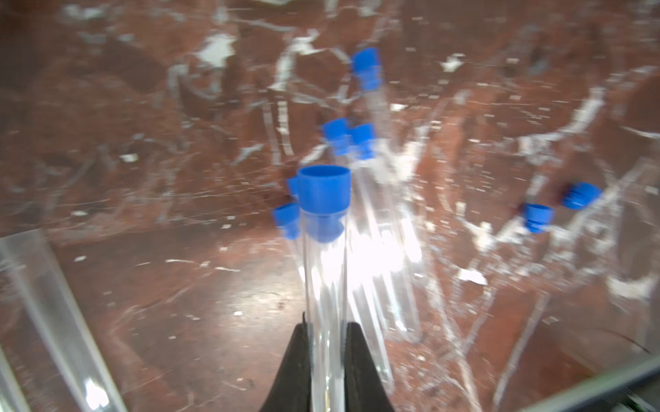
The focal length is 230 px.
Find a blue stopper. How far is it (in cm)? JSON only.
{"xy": [287, 213], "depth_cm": 14.6}
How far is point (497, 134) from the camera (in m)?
0.181
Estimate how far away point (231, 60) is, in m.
0.139
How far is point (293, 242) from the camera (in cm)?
16.0
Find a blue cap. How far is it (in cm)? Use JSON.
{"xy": [583, 193], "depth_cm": 19.2}
